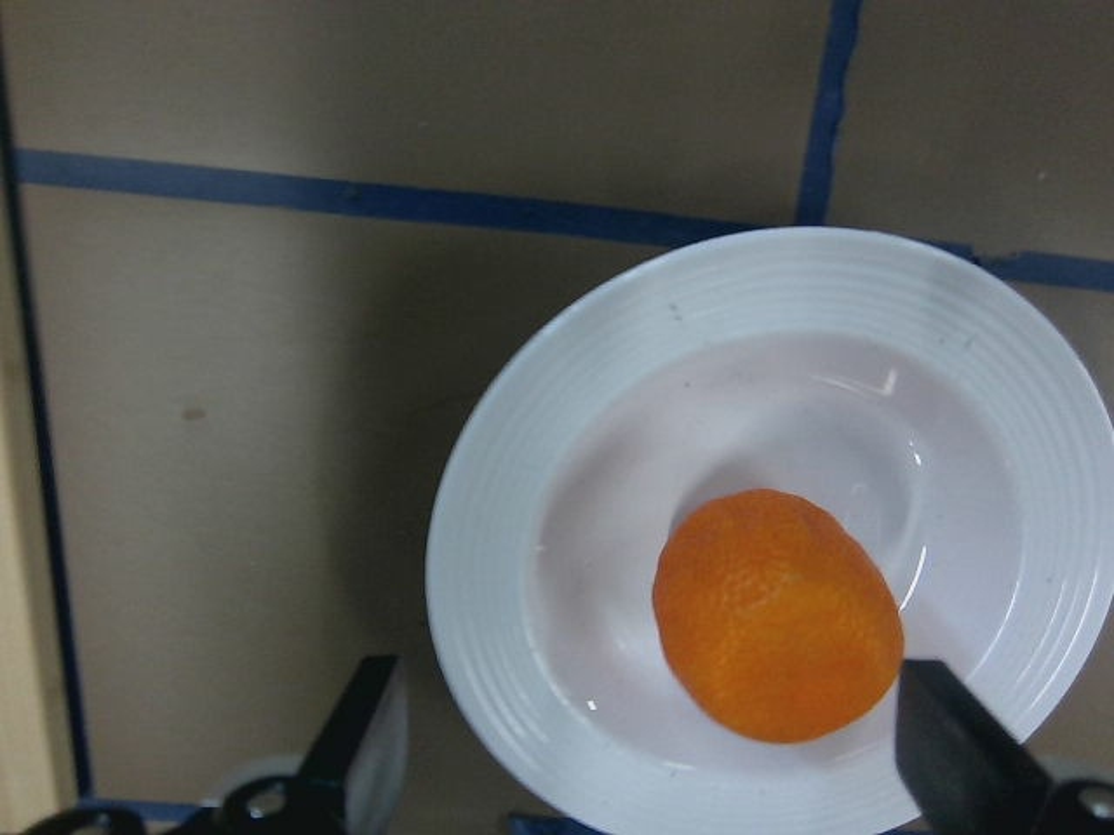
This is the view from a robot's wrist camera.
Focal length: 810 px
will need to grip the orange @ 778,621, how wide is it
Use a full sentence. From the image, the width of the orange @ 778,621 is estimated at 6.4 cm.
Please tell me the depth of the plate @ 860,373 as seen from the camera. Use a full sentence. Relative to the camera, the plate @ 860,373 sits at a depth of 24.6 cm.
